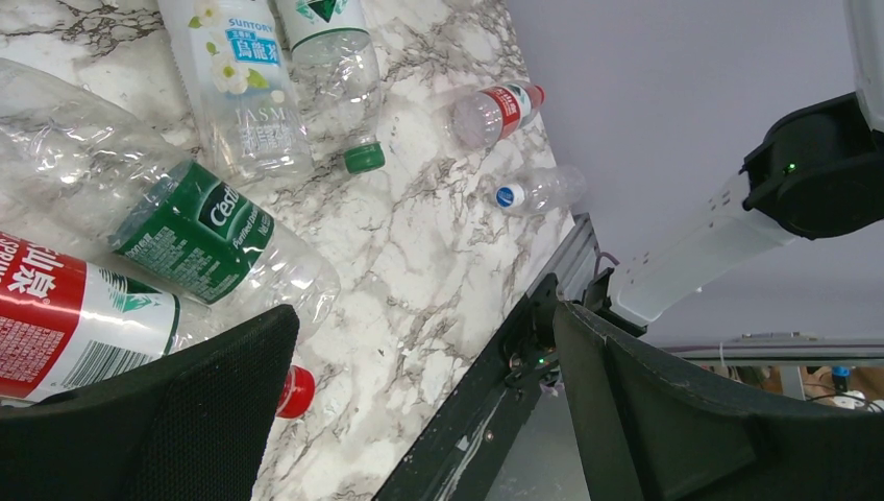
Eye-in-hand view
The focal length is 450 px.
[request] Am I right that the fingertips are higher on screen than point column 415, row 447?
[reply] Yes.
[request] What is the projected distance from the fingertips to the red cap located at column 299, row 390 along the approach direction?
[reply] Looking down the gripper's axis, the fingertips are behind the red cap located at column 299, row 390 by 1.3 in.
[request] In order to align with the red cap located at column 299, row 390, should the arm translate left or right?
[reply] To reach the red cap located at column 299, row 390, the hand has to go left.
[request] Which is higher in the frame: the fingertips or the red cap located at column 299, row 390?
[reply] In the frame, the fingertips appear higher than the red cap located at column 299, row 390.
